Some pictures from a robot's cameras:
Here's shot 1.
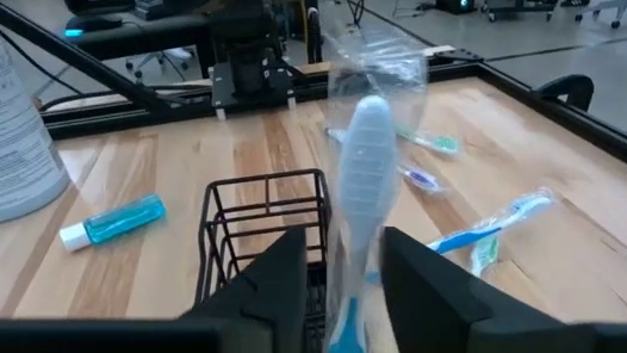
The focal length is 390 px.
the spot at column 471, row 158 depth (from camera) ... 43.4 centimetres
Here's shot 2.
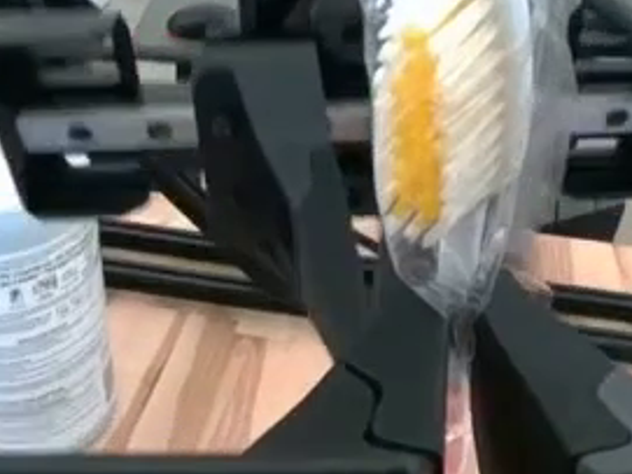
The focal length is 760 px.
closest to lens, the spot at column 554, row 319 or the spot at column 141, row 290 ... The spot at column 554, row 319
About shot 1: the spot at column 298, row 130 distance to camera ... 52.1 centimetres
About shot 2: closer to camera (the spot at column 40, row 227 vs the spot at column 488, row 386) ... The spot at column 488, row 386
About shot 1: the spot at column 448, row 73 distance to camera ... 63.1 centimetres
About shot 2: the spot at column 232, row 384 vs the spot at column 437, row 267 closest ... The spot at column 437, row 267
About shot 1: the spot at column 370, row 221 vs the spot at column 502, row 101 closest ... The spot at column 370, row 221
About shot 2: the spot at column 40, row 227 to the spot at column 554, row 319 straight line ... 40.4 centimetres
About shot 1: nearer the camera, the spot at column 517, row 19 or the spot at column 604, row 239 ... The spot at column 604, row 239
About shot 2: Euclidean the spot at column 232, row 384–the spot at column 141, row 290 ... 14.1 centimetres
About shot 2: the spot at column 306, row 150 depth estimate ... 16.2 centimetres
